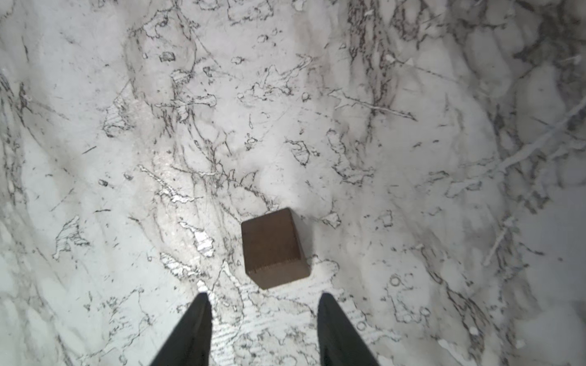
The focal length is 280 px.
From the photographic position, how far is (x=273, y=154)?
15.3cm

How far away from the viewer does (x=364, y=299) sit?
0.166 metres

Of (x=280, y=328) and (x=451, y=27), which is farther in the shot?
(x=280, y=328)

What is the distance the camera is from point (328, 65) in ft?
0.473

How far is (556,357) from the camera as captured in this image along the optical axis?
0.170 meters

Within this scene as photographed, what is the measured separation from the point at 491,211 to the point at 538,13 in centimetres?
9.3

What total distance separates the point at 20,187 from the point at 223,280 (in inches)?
5.44

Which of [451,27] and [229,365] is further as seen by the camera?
[229,365]

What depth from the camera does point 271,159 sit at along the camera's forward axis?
15.3 cm

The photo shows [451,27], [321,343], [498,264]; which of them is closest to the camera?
[321,343]

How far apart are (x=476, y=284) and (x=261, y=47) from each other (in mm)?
165

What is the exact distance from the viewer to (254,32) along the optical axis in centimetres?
14.1

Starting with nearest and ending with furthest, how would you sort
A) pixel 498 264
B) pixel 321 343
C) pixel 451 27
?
pixel 321 343
pixel 451 27
pixel 498 264

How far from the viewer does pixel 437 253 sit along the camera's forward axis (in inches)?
6.34

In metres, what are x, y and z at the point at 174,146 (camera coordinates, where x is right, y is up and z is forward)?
(-0.069, 0.020, 0.152)

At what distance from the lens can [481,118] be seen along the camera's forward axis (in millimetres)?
148

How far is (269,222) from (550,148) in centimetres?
14.6

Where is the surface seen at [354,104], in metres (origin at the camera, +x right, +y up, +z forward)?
(0.032, 0.040, 0.148)

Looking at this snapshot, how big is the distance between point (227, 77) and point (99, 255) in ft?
0.422

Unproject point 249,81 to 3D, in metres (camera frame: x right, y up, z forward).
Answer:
(-0.024, 0.052, 0.146)

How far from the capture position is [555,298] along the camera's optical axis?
0.164 meters

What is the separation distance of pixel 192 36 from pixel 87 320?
17.7cm
